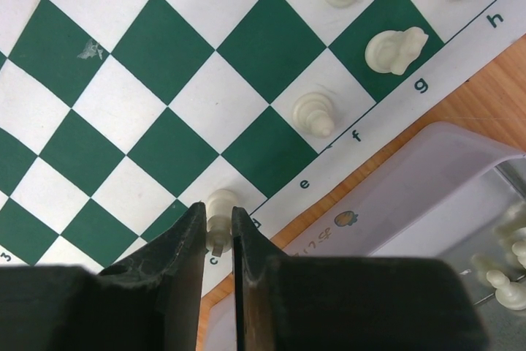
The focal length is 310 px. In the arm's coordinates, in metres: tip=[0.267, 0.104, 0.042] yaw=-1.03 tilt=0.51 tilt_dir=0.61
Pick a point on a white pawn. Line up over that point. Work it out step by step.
White pawn: pixel (514, 296)
Spot straight below the gripper: (222, 189)
Error right in the picture ≈ 0.164 m
Error up in the picture ≈ -0.059 m
Picture right, in the arm's axes = (cos(yaw), sin(yaw)) = (cos(-1.03), sin(-1.03)) = (0.515, -0.857)
Picture up, in the arm's axes = (-sin(yaw), cos(yaw)) = (0.857, 0.515)
Move = error right * picture right + error up * picture up = 0.164 * (0.515, -0.857) + (-0.059) * (0.857, 0.515) = (0.034, -0.171) m
Goal = tip + move = (0.267, 0.104) + (0.034, -0.171) = (0.301, -0.067) m
Length of the move = sqrt(0.034^2 + (-0.171)^2) = 0.174 m
Already lined up (within 0.02 m)? 0.174 >= 0.02, so no
